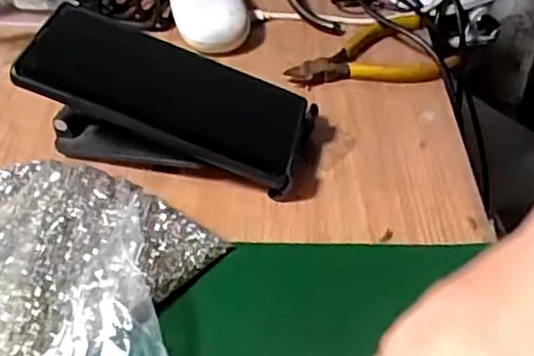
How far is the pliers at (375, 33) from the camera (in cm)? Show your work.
Edge pixels: (284, 71), (456, 66)
True size across the view ≈ 12.5 cm
Size in pixels = √((456 − 284)² + (71 − 66)²) = 172 px
Focal length ≈ 680 px
Depth = focal length × true size ÷ size in pixels = 680 × 12.5 ÷ 172 = 49.4 cm
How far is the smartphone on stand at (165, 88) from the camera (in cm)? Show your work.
Edge pixels: (35, 38), (301, 152)
True size across the view ≈ 17.2 cm
Size in pixels = √((301 − 35)² + (152 − 38)²) = 289 px
Depth = focal length × true size ÷ size in pixels = 680 × 17.2 ÷ 289 = 40.5 cm
